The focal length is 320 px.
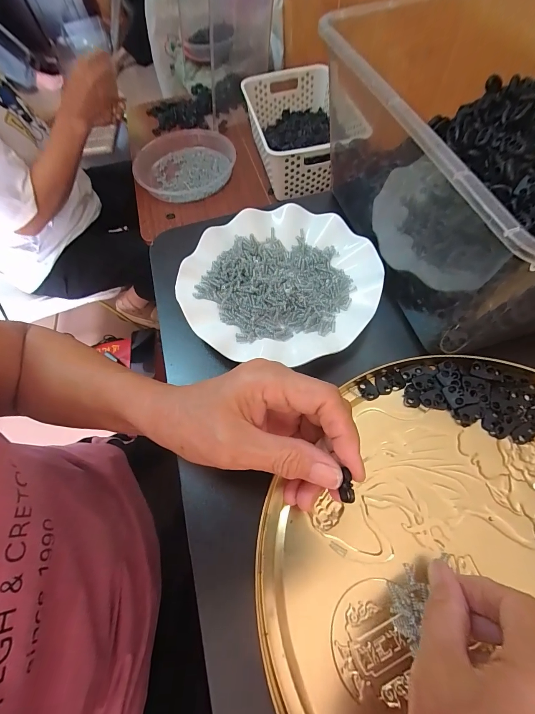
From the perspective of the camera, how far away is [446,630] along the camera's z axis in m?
0.155

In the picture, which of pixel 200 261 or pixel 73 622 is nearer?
pixel 73 622

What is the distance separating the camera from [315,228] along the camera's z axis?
34.2 centimetres

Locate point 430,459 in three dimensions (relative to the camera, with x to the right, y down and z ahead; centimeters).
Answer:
(12.1, 7.6, 23.4)

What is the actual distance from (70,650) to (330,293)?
34.3 cm

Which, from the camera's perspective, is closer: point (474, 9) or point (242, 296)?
point (242, 296)

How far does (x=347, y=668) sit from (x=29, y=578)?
0.661 ft

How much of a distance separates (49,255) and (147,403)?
755mm

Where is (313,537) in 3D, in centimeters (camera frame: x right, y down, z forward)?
(5.6, 22.0, 38.6)

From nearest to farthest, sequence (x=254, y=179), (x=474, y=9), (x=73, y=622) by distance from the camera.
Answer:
(x=73, y=622) → (x=474, y=9) → (x=254, y=179)

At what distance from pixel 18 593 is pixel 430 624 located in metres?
0.234

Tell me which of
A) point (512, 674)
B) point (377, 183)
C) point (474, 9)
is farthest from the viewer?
point (474, 9)

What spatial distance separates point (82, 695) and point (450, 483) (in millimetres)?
308

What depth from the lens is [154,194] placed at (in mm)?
714

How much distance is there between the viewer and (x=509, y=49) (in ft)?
1.984

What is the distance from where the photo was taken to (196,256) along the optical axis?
12.49 inches

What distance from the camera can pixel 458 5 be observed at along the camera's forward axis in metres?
0.489

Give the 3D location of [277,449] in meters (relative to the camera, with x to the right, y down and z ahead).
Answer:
(0.006, 0.051, 0.173)

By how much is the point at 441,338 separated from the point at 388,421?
79mm

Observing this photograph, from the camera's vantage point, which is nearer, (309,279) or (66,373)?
(66,373)

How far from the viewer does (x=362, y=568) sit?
8.18 inches

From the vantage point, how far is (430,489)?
22.5cm

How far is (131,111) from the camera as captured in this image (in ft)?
3.175
